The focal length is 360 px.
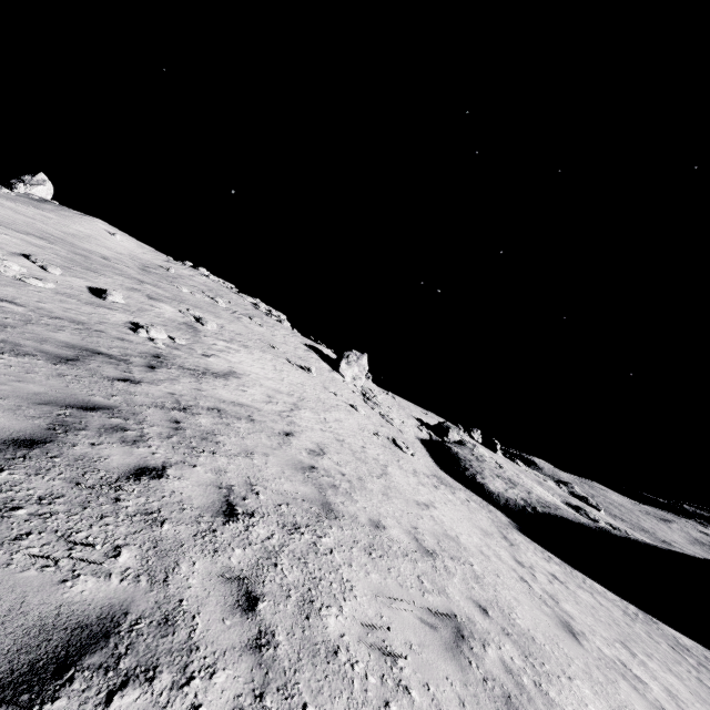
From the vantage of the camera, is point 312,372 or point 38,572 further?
point 312,372

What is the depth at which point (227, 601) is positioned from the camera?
9.45 ft

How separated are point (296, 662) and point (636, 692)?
630cm

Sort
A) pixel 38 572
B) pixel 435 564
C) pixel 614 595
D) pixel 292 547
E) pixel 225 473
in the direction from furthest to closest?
pixel 614 595 → pixel 435 564 → pixel 225 473 → pixel 292 547 → pixel 38 572

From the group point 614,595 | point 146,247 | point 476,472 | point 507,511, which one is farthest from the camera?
point 146,247

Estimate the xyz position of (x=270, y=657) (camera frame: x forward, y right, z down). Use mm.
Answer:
(2572, -615, 2190)

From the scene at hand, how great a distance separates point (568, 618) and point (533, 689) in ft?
15.5

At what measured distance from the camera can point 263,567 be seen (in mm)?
3523

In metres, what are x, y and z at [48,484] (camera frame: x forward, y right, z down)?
(3.22, -2.78, 1.17)

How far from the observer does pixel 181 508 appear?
12.4ft

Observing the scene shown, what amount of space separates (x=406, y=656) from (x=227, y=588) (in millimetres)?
1743

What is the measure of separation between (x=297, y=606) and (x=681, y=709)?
24.8ft

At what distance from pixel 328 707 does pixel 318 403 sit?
1641 centimetres

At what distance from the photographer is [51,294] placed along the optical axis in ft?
37.4

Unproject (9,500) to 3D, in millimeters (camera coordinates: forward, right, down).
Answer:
(2832, -2757, 1164)

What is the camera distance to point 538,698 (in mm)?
3893

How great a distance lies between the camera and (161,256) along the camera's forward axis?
3791 centimetres

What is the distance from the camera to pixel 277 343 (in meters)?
28.5

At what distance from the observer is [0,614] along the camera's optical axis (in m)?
2.02

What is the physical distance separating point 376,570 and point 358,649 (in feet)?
5.50

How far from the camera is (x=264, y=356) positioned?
69.8ft

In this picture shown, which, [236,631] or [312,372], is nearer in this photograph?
[236,631]

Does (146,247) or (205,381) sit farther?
(146,247)
